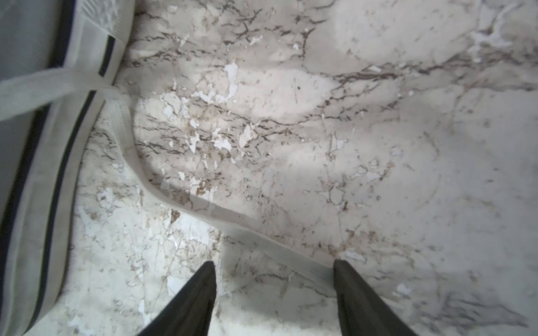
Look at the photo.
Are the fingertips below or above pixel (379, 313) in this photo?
above
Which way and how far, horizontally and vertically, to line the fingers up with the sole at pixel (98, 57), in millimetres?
86 millimetres to the left, 91 millimetres up
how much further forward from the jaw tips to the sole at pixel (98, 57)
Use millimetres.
42 millimetres
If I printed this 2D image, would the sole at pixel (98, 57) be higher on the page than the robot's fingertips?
yes
